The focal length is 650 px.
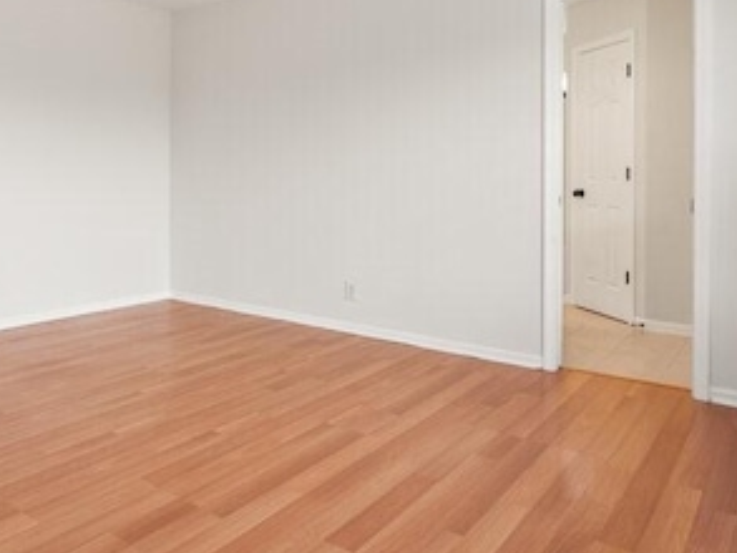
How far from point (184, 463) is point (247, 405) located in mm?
738

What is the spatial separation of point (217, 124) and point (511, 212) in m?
2.64

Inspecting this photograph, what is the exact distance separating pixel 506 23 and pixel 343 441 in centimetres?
283

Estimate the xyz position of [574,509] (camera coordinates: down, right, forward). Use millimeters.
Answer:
(789, 663, 2714)

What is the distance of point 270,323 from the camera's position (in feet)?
17.6

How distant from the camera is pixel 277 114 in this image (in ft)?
17.4

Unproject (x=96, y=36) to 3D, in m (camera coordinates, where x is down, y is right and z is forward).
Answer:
(-2.04, -2.30, 5.00)

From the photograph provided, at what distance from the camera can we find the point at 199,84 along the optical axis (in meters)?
5.65

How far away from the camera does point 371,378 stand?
13.3ft

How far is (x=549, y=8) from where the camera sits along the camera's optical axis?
4200mm

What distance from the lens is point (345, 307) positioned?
5.20 m

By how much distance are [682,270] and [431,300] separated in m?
2.09

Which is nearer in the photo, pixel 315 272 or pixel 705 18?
pixel 705 18

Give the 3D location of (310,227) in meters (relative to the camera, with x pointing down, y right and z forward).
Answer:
(-0.40, -0.50, 5.28)

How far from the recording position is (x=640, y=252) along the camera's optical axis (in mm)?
5905

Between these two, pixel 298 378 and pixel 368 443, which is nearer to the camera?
pixel 368 443

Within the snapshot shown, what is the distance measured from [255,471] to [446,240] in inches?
97.1

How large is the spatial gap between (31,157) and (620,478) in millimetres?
4207

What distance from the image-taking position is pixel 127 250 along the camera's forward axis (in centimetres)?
555

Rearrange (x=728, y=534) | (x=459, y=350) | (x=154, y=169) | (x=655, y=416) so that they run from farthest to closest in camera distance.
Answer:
1. (x=154, y=169)
2. (x=459, y=350)
3. (x=655, y=416)
4. (x=728, y=534)

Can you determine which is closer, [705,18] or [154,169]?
[705,18]

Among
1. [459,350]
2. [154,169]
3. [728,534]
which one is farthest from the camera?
[154,169]

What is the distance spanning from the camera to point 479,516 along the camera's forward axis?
2.57 metres
